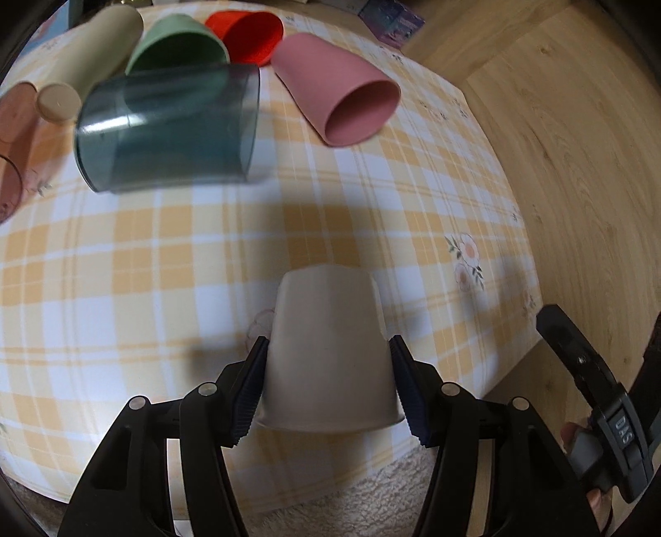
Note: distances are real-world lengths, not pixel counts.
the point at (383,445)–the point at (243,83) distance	22.7cm.
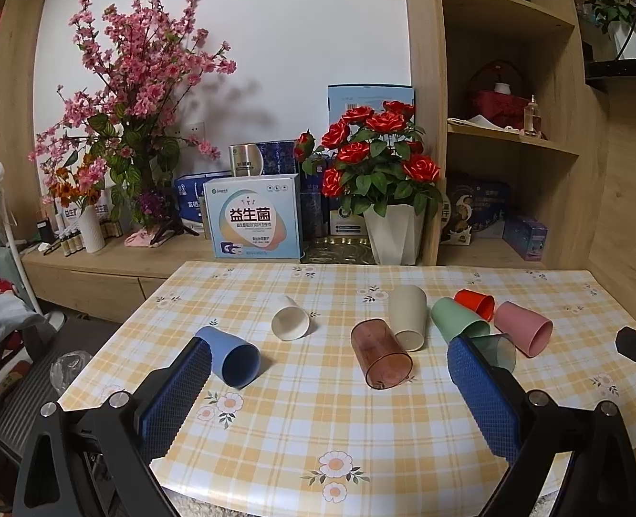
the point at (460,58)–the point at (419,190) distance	58.3cm.
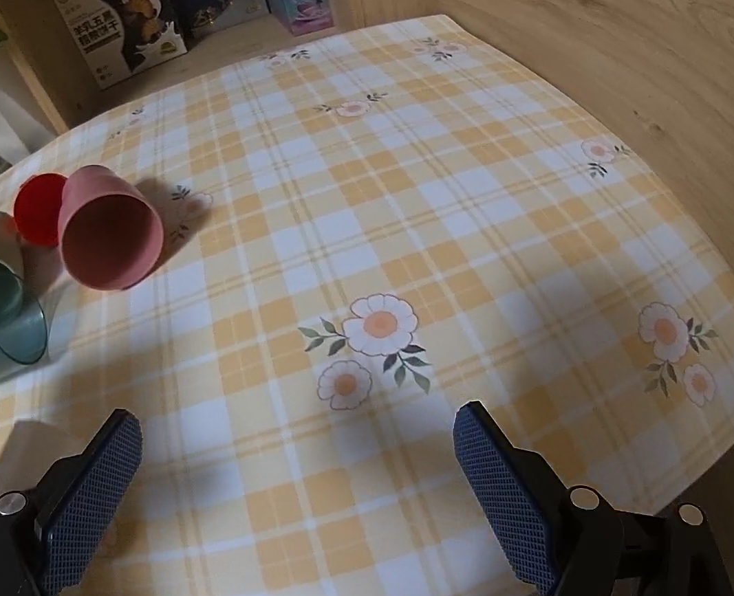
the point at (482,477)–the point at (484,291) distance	15.0cm.
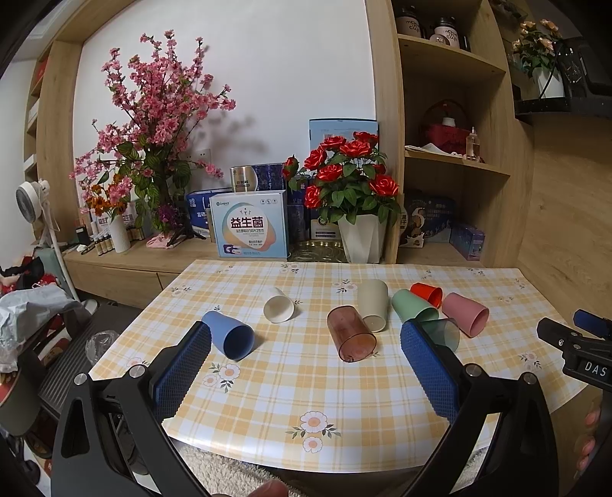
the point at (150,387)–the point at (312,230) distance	94.8cm.
